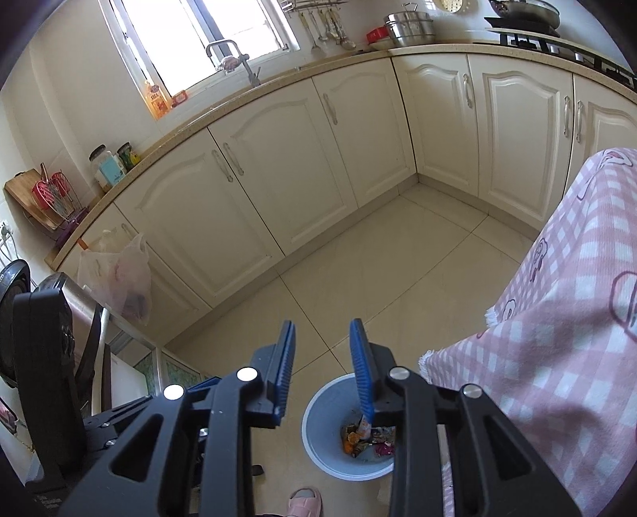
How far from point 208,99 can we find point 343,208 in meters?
0.969

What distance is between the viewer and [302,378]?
0.791 m

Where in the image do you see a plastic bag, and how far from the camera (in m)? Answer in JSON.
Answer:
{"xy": [120, 278], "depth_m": 0.635}

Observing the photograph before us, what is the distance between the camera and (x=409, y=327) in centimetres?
78.5

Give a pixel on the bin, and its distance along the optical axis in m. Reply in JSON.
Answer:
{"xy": [319, 434], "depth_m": 0.479}

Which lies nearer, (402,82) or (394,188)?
(402,82)

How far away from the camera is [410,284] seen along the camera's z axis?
897 mm

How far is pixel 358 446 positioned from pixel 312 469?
174 mm

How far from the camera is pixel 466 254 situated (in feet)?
2.909

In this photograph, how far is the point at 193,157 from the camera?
0.697 metres

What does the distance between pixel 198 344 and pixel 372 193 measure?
1.150 m

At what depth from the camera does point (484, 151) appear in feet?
2.503

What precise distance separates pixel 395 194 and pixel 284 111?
764 millimetres

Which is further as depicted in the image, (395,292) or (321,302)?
(321,302)

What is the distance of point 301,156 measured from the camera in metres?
0.897

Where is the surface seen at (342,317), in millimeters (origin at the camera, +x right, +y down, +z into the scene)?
(79, 191, 910)

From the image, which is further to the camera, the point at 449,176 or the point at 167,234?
the point at 449,176

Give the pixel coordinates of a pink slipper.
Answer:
(307, 501)

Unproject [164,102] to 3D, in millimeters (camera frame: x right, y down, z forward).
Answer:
(-847, -888, 901)

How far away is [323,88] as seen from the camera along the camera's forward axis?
0.768m
